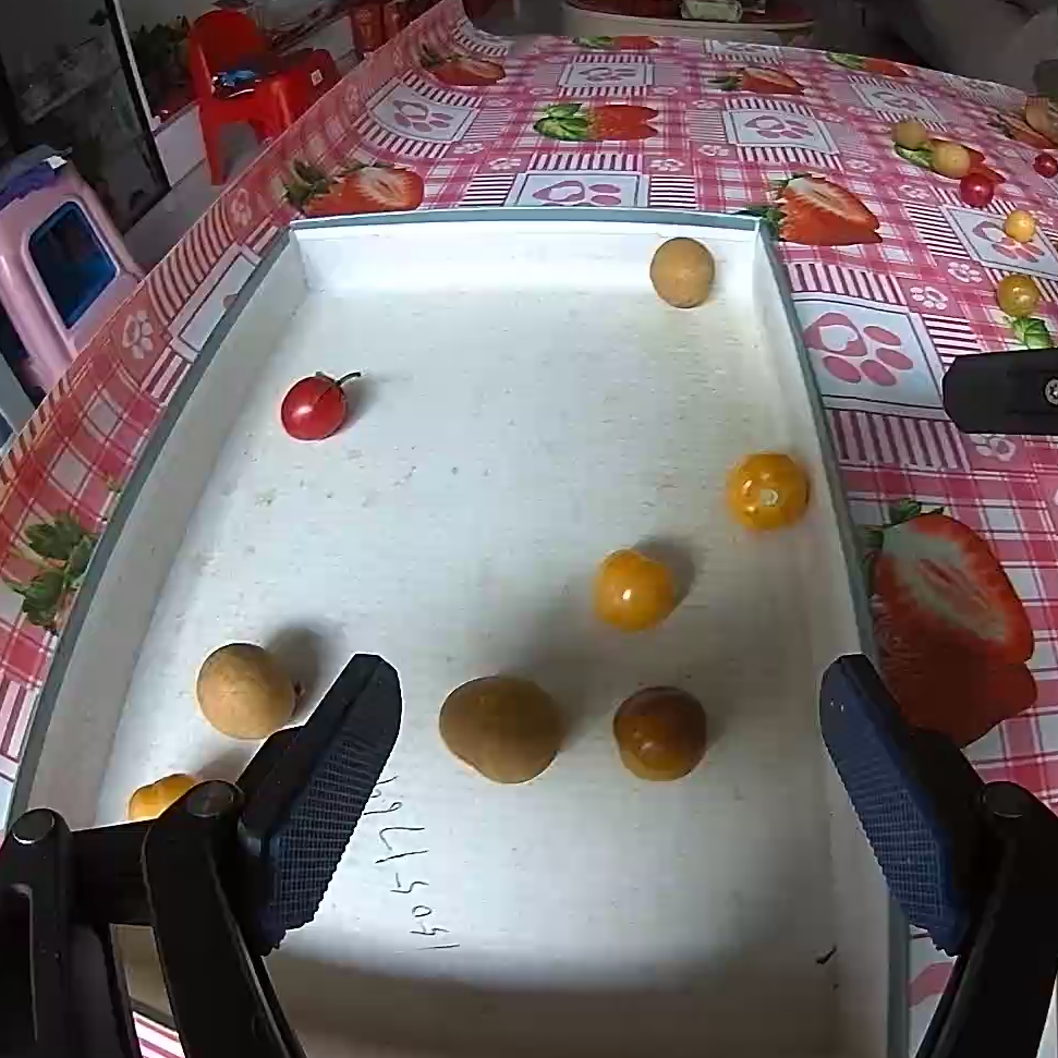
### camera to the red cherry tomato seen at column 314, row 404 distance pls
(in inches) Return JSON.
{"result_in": 8.3}

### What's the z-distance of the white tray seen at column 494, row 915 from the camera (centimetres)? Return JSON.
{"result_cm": 13.1}

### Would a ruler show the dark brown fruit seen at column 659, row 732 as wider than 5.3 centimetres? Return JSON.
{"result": false}

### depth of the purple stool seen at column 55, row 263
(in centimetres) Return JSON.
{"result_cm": 93.6}

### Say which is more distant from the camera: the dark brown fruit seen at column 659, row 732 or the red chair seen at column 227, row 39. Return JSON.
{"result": "red chair"}

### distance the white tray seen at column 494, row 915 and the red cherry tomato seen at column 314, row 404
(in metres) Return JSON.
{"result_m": 0.167}

